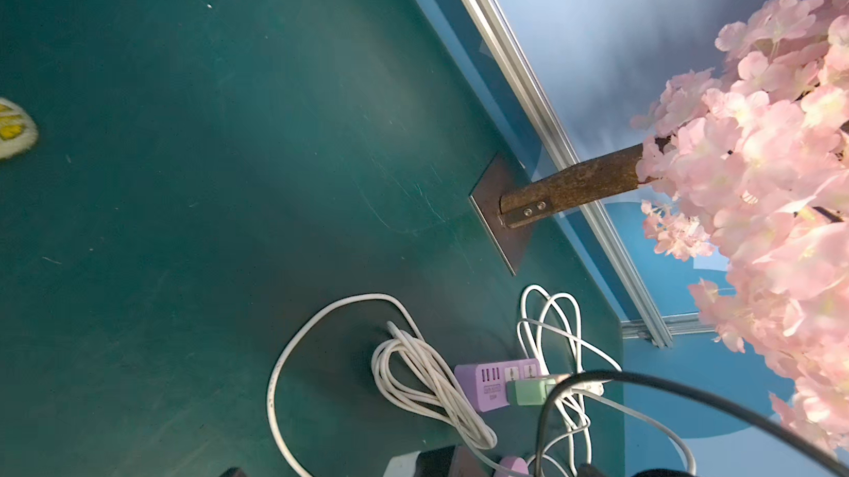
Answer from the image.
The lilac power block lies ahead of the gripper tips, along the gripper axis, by 23.1 cm.
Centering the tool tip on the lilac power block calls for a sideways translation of 8.2 cm to the right.
